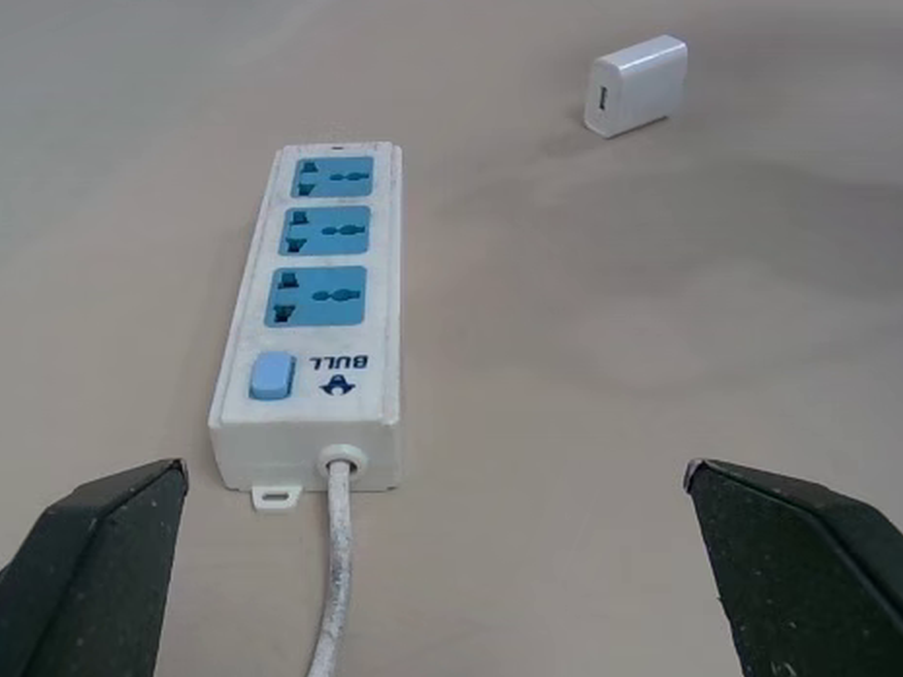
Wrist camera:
1. Is a gripper opening of 11 cm too small to fit around the white charger at (x=635, y=90)? Return a boolean.
false
2. Toward the white charger at (x=635, y=90): must the pale blue switch at (x=272, y=371) shift left or right in the frame?
right
3. For reaching the pale blue switch at (x=272, y=371), does the white charger at (x=635, y=90) go up or down in the picture?
down
4. Would carrying the white charger at (x=635, y=90) to the pale blue switch at (x=272, y=371) move it farther from the camera or closer to the camera?
closer
